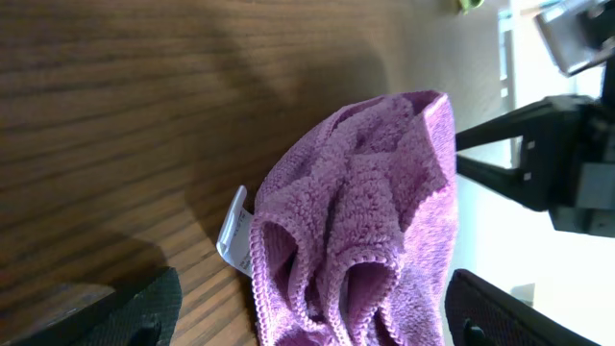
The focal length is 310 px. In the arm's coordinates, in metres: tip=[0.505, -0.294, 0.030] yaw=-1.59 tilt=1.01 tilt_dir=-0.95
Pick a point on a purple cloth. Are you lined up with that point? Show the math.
Purple cloth: at (353, 229)
Going straight down, the gripper lands at: (301, 282)
Offset right in the image ≈ 0.007 m
Offset up in the image ≈ 0.017 m
Image right, in the arm's axes = (cos(yaw), sin(yaw)) = (cos(-1.59), sin(-1.59)) = (-0.019, -1.000)
Image up, in the arm's axes = (-sin(yaw), cos(yaw)) = (1.000, -0.019)
Move = offset right × image right + offset up × image up = 0.007 × (-0.019, -1.000) + 0.017 × (1.000, -0.019) = (0.017, -0.007) m
New position = tip + move = (0.505, -0.294) + (0.017, -0.007) = (0.522, -0.301) m
Distance to move = √(0.017² + (-0.007)²) = 0.018 m
Lined up (within 0.02 m)? 0.018 < 0.02, so yes
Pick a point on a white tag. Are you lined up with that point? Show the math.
White tag: at (233, 238)
Going straight down, the gripper lands at: (301, 282)
Offset right in the image ≈ -0.001 m
Offset up in the image ≈ 0.011 m
Image right, in the arm's axes = (cos(yaw), sin(yaw)) = (cos(-1.59), sin(-1.59)) = (-0.019, -1.000)
Image up, in the arm's axes = (-sin(yaw), cos(yaw)) = (1.000, -0.019)
Move = offset right × image right + offset up × image up = -0.001 × (-0.019, -1.000) + 0.011 × (1.000, -0.019) = (0.011, 0.001) m
New position = tip + move = (0.505, -0.294) + (0.011, 0.001) = (0.516, -0.293) m
Distance to move = √(0.011² + 0.001²) = 0.011 m
Lined up (within 0.02 m)? 0.011 < 0.02, so yes
